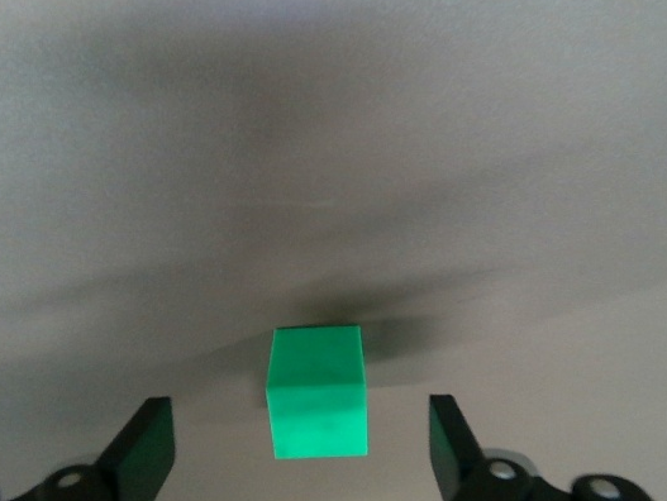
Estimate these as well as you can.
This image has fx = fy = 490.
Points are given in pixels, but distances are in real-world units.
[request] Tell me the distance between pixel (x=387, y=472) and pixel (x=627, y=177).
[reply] 172 millimetres
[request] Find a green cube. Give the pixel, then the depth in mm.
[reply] (x=320, y=390), 173 millimetres
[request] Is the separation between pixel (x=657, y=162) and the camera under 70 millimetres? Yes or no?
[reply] no
